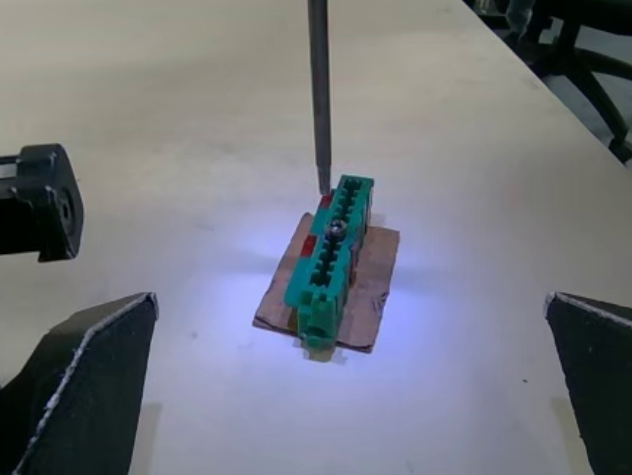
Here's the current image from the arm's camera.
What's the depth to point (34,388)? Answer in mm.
64 millimeters
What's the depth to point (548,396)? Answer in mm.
114 millimeters
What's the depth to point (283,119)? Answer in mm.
197 millimeters
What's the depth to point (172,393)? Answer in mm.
115 millimeters
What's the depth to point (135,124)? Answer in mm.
193 millimeters
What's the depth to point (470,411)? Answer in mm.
111 millimeters
